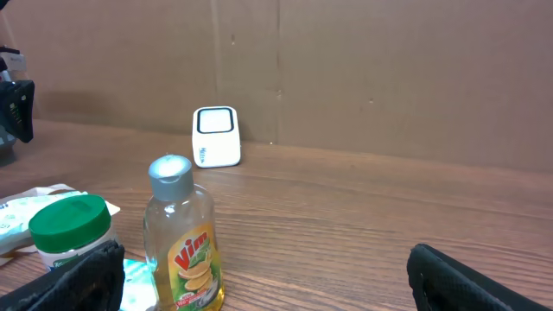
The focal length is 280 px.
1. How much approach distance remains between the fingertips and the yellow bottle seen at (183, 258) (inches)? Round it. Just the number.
4
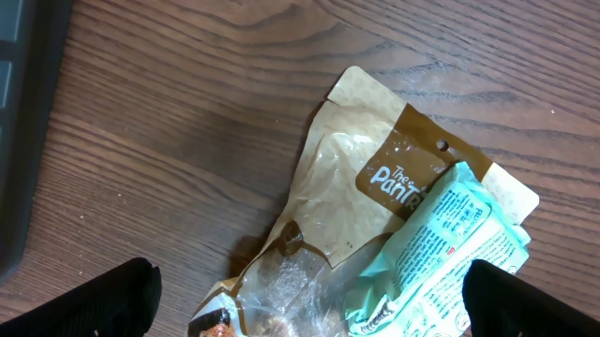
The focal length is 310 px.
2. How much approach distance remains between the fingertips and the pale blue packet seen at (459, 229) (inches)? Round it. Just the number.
3
